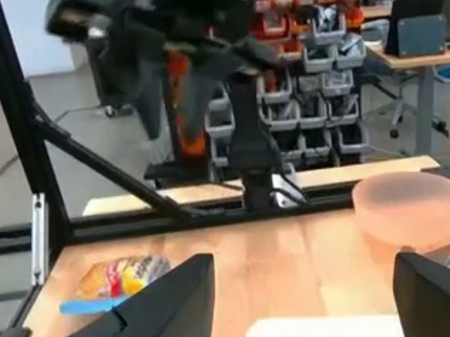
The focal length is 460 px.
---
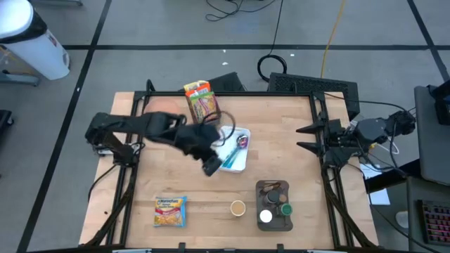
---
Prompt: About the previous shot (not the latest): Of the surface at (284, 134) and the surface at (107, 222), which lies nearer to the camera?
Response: surface at (107, 222)

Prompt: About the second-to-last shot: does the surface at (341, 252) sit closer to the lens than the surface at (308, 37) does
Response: yes

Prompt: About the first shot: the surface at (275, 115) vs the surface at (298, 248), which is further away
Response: surface at (275, 115)

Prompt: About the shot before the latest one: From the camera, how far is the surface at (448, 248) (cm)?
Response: 57.8

